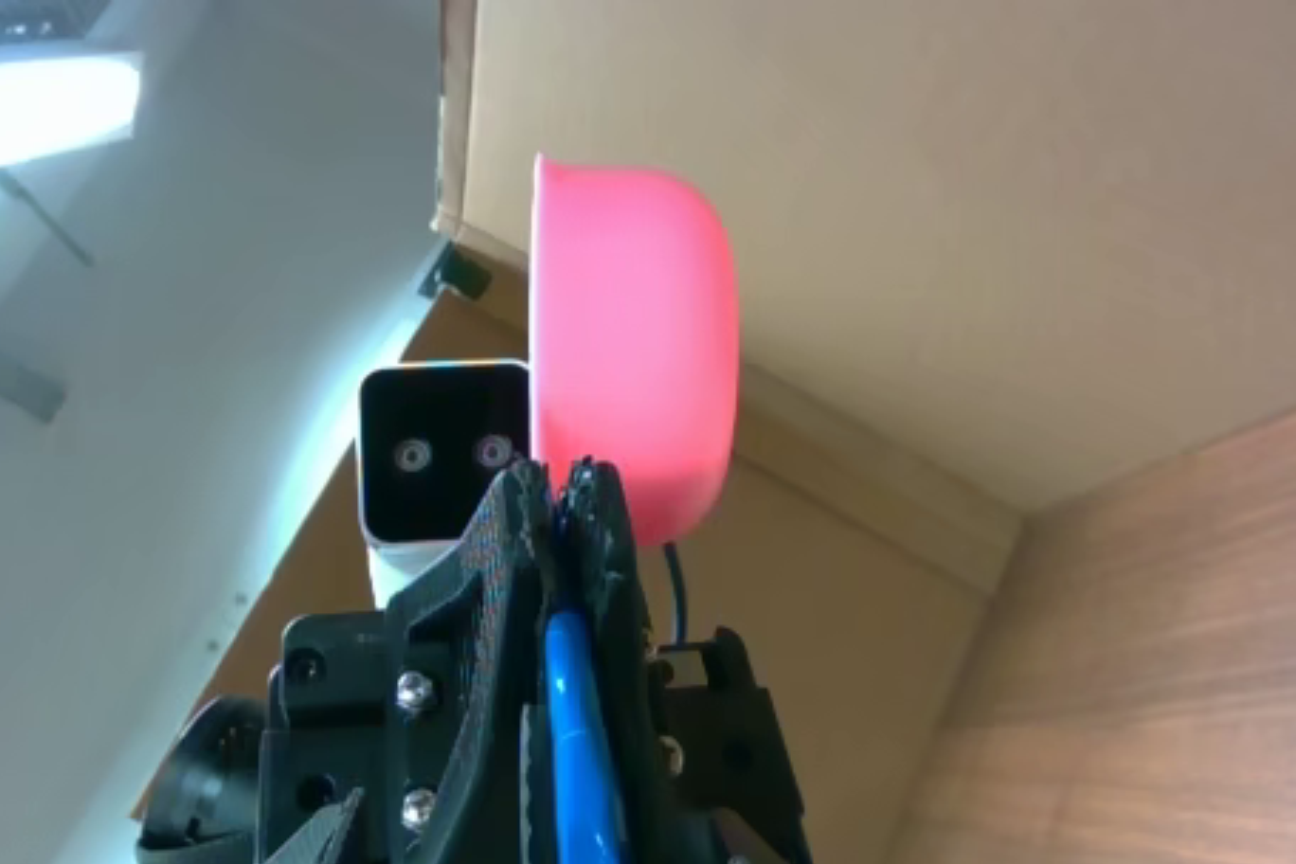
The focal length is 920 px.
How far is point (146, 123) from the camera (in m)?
2.673
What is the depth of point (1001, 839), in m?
0.808
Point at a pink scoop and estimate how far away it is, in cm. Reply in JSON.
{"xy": [632, 268], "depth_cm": 15.0}
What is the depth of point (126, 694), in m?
2.360
